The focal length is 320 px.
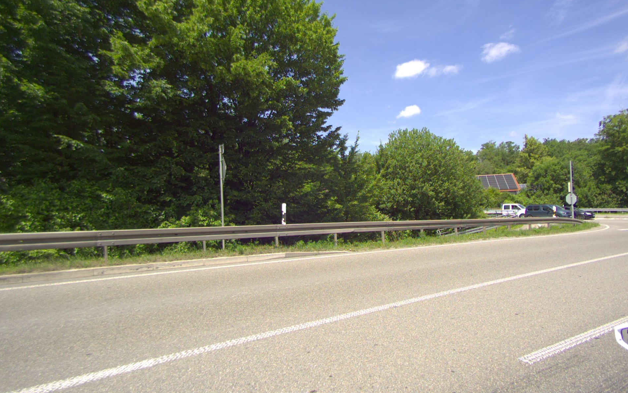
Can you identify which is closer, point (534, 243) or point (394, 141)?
point (534, 243)

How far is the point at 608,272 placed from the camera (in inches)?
263

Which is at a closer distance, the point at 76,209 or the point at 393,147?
the point at 76,209

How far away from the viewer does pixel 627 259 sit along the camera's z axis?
828 cm

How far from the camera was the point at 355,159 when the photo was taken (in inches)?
577

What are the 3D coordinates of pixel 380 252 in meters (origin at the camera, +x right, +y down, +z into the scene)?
(1.84, 1.47, 8.85)

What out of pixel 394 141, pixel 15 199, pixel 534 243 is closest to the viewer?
pixel 15 199

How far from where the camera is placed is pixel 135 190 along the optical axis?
30.6 ft

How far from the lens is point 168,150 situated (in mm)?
10606

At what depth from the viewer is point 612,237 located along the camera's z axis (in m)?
12.9

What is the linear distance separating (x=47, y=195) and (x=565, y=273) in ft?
40.0

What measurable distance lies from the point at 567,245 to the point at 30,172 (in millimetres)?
16145

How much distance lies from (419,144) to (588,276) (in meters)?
19.7

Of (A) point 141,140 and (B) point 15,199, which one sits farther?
(A) point 141,140

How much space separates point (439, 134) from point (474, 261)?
19261mm

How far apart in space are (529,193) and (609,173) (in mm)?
14586

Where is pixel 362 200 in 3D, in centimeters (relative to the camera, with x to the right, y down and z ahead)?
(213, 19, 1423)

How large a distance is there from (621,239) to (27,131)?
1986 centimetres

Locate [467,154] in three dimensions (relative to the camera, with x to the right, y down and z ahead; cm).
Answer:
(1127, -294, 2364)

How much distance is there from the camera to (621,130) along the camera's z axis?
45.1m

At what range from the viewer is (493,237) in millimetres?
12728

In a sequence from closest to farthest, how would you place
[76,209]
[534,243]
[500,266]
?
1. [500,266]
2. [76,209]
3. [534,243]

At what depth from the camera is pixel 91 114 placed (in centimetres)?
839
